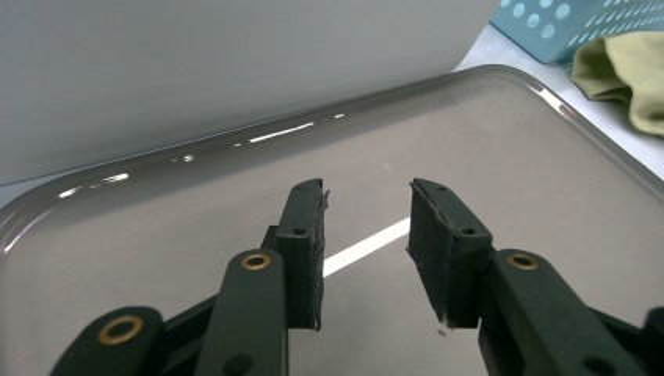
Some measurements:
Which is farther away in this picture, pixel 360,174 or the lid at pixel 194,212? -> Pixel 360,174.
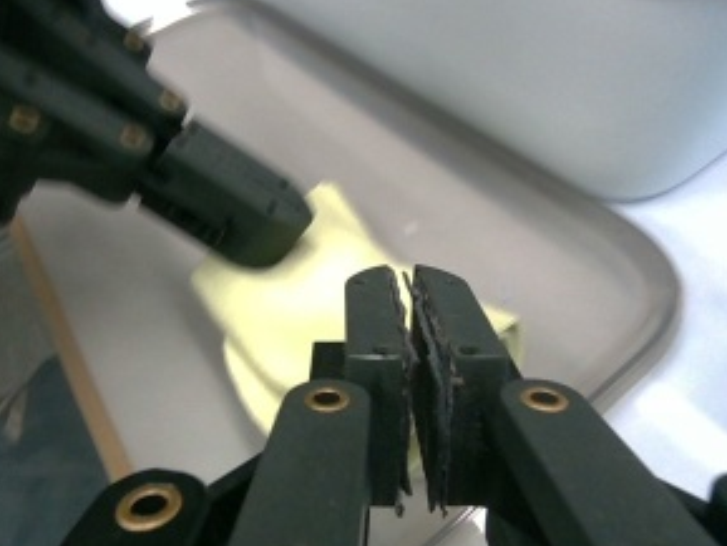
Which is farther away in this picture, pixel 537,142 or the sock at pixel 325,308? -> Pixel 537,142.
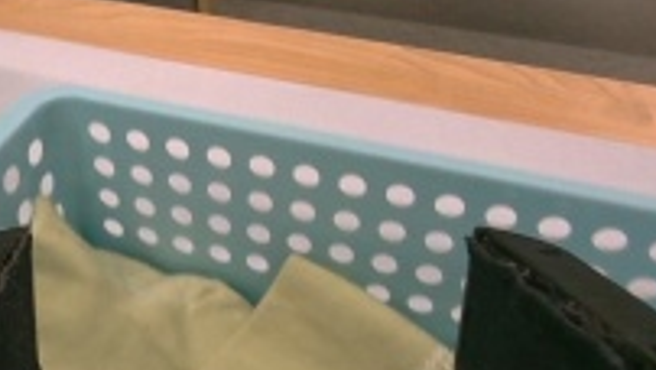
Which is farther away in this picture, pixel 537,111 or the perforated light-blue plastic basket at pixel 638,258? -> Pixel 537,111.
